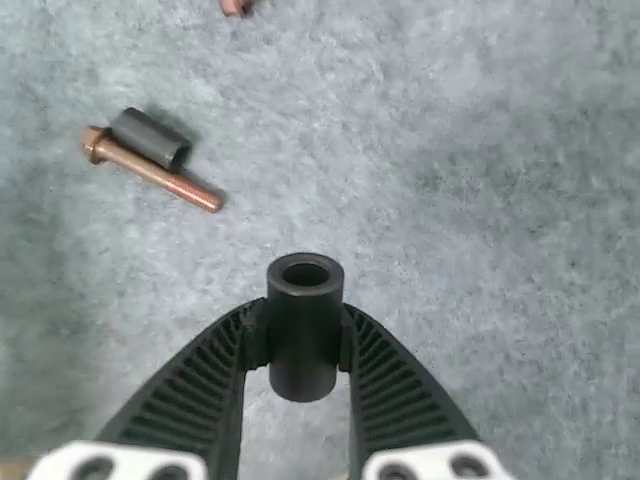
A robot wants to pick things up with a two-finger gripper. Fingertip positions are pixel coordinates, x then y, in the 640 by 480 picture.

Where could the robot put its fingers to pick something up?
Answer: [[136, 202], [184, 104]]

